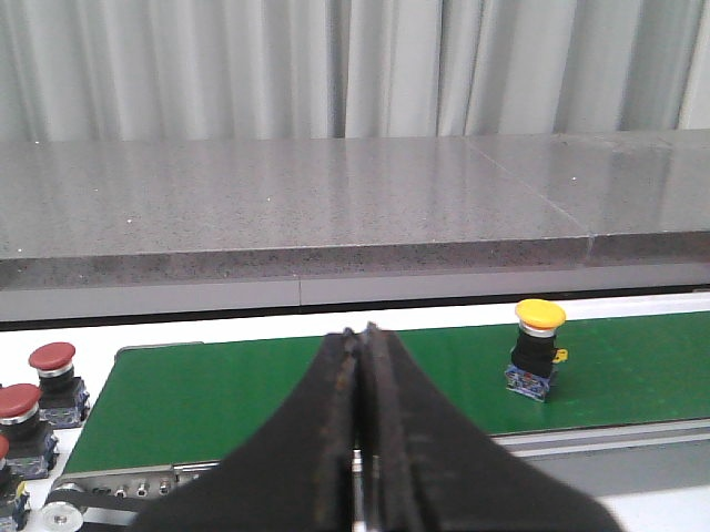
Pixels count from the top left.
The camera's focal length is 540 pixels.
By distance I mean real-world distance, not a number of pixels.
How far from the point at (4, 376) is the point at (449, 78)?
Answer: 1.011 m
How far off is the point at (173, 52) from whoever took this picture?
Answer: 1.169 m
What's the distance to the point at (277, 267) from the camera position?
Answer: 0.670 m
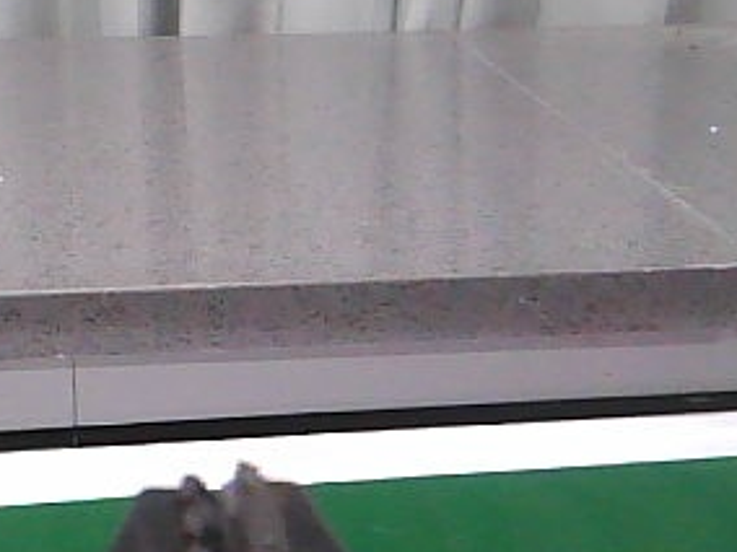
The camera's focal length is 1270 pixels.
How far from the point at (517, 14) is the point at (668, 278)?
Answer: 0.696 m
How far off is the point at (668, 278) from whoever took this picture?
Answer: 0.714 m
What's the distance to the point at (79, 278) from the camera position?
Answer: 0.663 m
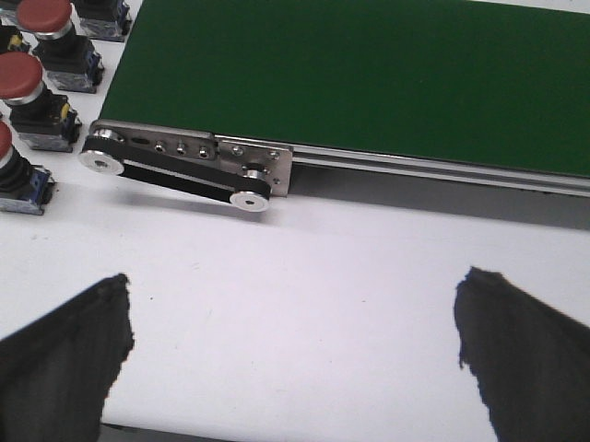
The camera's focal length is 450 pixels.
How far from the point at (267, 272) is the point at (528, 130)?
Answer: 0.200 m
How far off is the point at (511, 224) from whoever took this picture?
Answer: 0.347 m
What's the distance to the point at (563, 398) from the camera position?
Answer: 0.070 m
